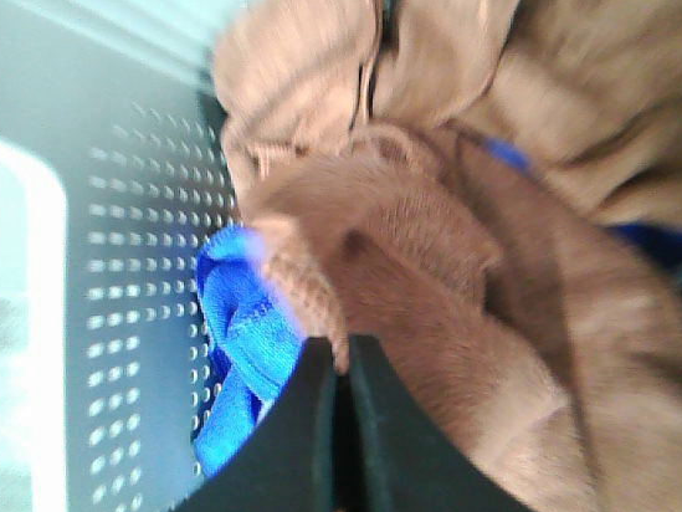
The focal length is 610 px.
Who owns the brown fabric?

Can't tell from the photo

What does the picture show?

A dark gripper reaches toward crumpled brown and bright blue fabric beside a grey wall with rows of small holes.

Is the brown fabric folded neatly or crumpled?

Crumpled

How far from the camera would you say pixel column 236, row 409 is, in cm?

The range from the camera to pixel column 236, row 409 is 27cm.

